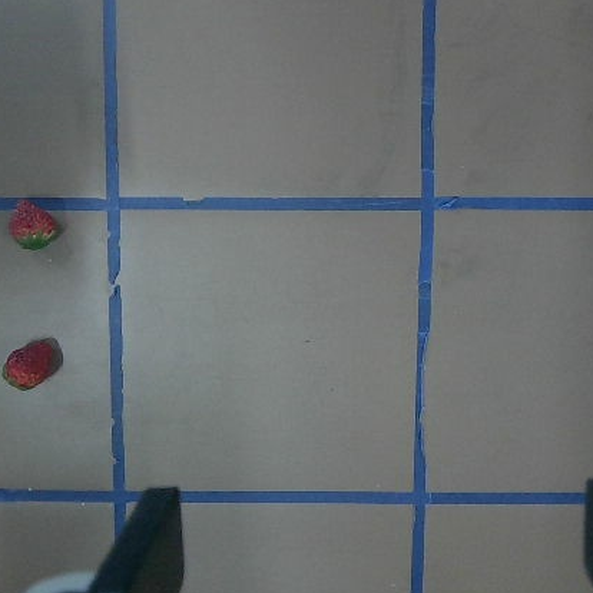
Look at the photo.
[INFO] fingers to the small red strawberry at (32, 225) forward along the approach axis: 33.9 cm
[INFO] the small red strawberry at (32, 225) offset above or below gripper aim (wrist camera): 4.8 cm up
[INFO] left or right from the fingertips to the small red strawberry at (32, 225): left
